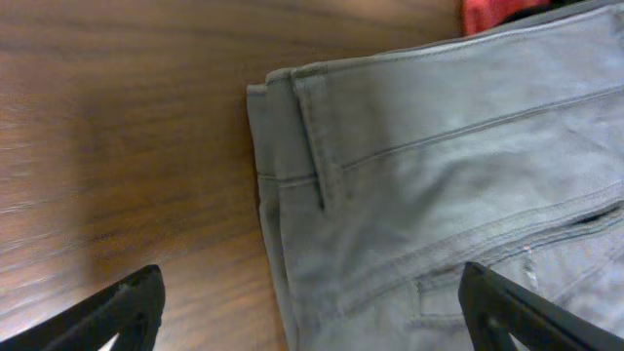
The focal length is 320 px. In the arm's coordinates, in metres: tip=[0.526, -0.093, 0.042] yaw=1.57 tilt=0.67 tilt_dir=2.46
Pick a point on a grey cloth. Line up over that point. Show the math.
Grey cloth: pixel (441, 147)
Going straight down, the gripper lands at: (259, 261)
Offset right in the picture ≈ 0.081 m
Offset up in the picture ≈ 0.052 m
Picture right, in the arm's axes = (cos(yaw), sin(yaw)) = (cos(1.57), sin(1.57)) = (0.001, 1.000)
Picture up, in the arm's axes = (-sin(yaw), cos(yaw)) = (-1.000, 0.001)
Move = offset right × picture right + offset up × picture up = 0.081 × (0.001, 1.000) + 0.052 × (-1.000, 0.001) = (-0.052, 0.081) m
New position = tip + move = (0.526, -0.093) + (-0.052, 0.081) = (0.474, -0.012) m
Length of the move = √((-0.052)² + 0.081²) = 0.096 m
Lined up before moving (within 0.02 m)? 0.096 ≥ 0.02, so no
